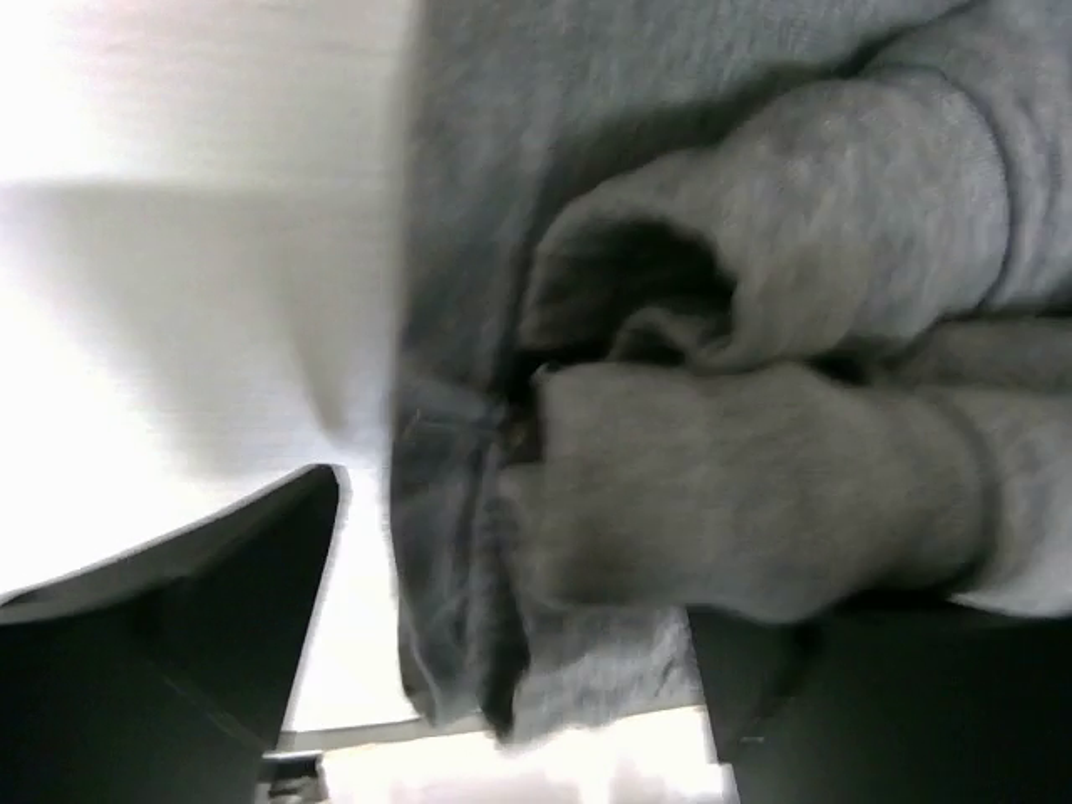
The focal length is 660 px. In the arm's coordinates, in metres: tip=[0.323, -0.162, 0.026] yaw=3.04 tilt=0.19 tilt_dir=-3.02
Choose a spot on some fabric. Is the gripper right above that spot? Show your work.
Fabric: pixel (746, 188)
Going straight down, the gripper lands at: (499, 482)
Error right in the image ≈ 0.032 m
Error up in the image ≈ 0.080 m
Image right, in the arm's axes = (cos(yaw), sin(yaw)) = (cos(3.04), sin(3.04)) = (-0.995, 0.101)
Image up, in the arm's axes = (-sin(yaw), cos(yaw)) = (-0.101, -0.995)
Move = error right × image right + error up × image up = 0.032 × (-0.995, 0.101) + 0.080 × (-0.101, -0.995) = (-0.040, -0.076) m
Target = tip + move = (0.323, -0.162) + (-0.040, -0.076) = (0.283, -0.238) m
Distance to move = √((-0.040)² + (-0.076)²) = 0.086 m
Lined up (within 0.02 m)? 0.086 ≥ 0.02, so no
